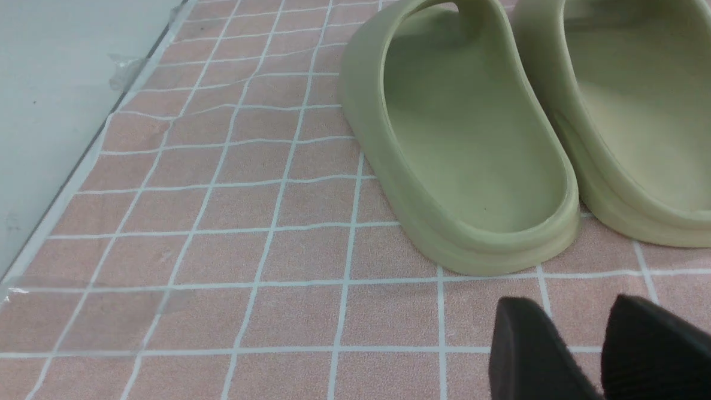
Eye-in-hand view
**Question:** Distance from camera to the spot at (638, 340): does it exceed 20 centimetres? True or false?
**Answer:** False

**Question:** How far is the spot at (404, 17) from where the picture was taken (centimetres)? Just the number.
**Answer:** 30.4

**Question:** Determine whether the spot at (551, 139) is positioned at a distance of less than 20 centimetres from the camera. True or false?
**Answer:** False

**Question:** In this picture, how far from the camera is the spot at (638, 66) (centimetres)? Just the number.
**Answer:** 36.7

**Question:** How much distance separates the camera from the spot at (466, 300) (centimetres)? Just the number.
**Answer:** 29.4

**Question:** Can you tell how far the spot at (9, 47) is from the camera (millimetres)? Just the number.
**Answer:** 473

